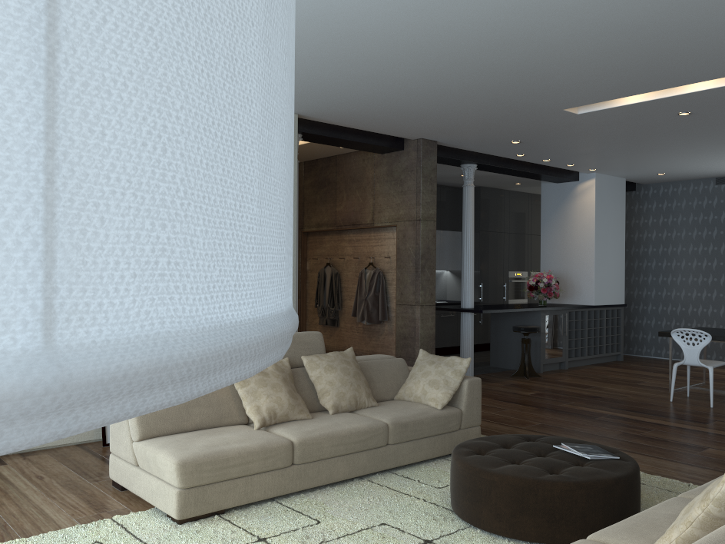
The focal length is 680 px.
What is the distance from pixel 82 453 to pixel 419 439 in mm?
2566

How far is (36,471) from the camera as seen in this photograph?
4.71m

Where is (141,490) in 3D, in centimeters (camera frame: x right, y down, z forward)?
(-130, 129, 400)

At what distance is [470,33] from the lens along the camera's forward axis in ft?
14.9

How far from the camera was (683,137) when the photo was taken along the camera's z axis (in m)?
7.83

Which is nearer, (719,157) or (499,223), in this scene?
(719,157)

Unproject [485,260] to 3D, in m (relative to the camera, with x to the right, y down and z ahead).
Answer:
(2.24, -0.22, 12.38)

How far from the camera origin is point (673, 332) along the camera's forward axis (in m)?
7.57

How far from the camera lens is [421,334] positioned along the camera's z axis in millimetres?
8038

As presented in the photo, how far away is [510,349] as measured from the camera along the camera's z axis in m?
10.1

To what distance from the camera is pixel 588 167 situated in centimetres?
1012

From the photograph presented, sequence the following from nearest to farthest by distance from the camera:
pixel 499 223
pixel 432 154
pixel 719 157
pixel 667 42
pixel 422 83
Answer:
pixel 667 42 → pixel 422 83 → pixel 432 154 → pixel 719 157 → pixel 499 223

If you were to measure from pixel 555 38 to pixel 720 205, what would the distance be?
25.3 ft

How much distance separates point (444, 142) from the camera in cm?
829

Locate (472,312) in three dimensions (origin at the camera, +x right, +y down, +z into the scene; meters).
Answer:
(1.44, 0.53, 8.92)

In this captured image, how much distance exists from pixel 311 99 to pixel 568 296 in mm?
6278

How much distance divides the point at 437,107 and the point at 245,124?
21.5 feet

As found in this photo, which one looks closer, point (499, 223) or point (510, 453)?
point (510, 453)

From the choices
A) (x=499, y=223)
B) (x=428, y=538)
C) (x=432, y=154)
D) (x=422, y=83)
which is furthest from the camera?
(x=499, y=223)

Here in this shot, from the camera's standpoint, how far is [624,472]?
3601 mm

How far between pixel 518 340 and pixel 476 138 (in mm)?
3368

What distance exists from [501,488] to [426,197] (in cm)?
497

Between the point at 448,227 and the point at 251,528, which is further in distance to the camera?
the point at 448,227
